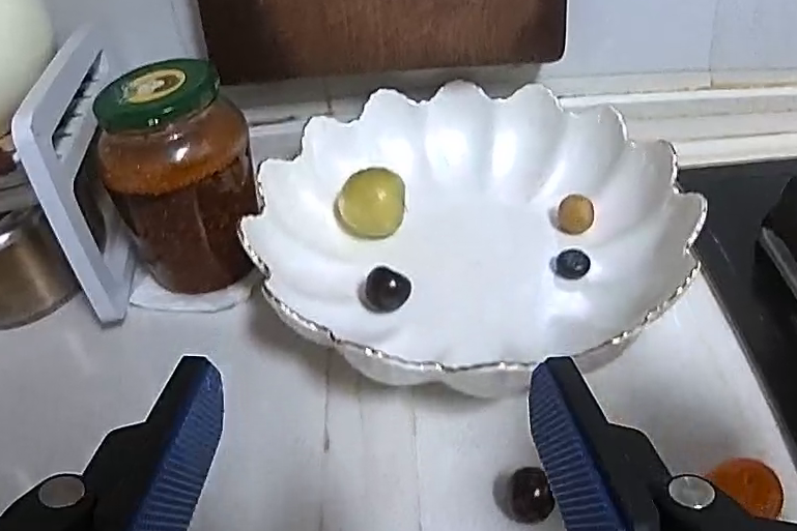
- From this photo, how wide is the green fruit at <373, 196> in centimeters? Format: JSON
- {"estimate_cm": 4.7}
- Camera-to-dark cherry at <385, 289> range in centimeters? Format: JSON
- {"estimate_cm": 38.2}
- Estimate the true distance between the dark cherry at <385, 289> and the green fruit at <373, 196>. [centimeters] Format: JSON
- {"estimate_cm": 7.2}
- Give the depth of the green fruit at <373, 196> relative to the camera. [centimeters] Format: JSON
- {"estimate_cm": 42.6}
